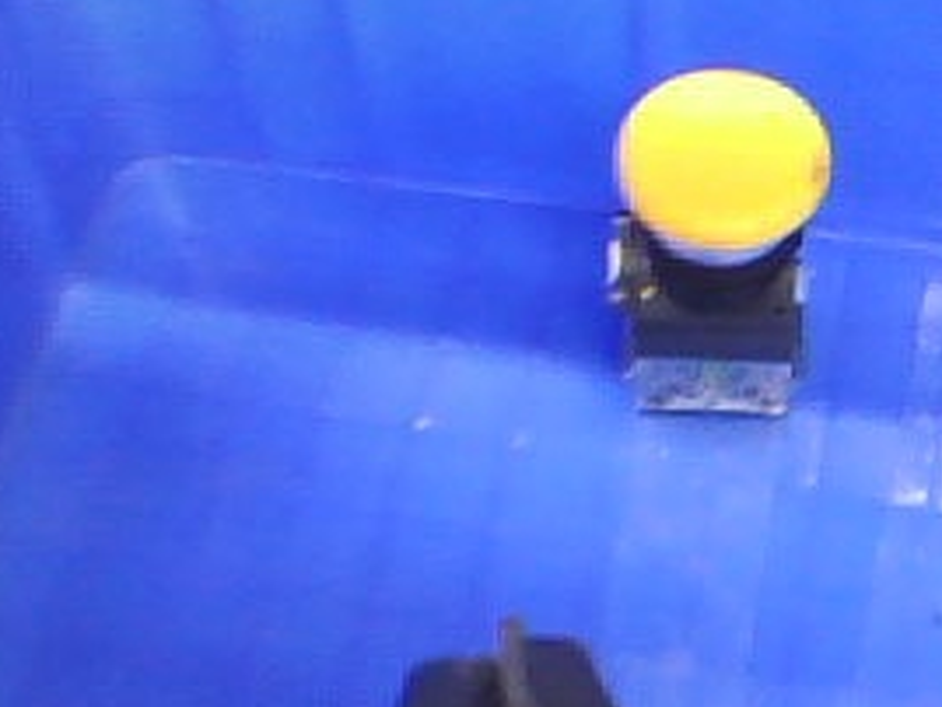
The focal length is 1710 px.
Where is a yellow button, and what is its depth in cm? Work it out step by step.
Location: (726, 155)
Edge pixels: (618, 166), (828, 166)
Size in pixels = 828 - 618 = 210 px
Actual size ≈ 3.6 cm
Distance from the camera = focal length * actual size / size in pixels = 1710 * 3.6 / 210 = 29.3 cm
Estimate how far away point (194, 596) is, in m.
0.34
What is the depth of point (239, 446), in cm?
36.2
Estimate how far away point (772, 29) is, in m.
0.32
